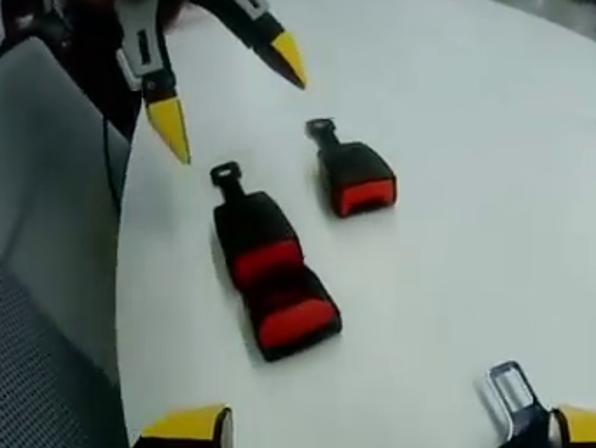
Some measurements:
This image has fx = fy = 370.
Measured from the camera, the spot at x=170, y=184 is 13.5 in away.
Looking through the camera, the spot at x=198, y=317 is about 9.3 in away.
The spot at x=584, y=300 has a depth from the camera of 8.1 in.
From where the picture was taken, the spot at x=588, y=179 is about 12.1 in away.
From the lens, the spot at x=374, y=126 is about 14.8 in away.
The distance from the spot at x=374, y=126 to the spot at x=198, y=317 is 10.2 in.
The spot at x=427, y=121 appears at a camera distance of 14.9 in.
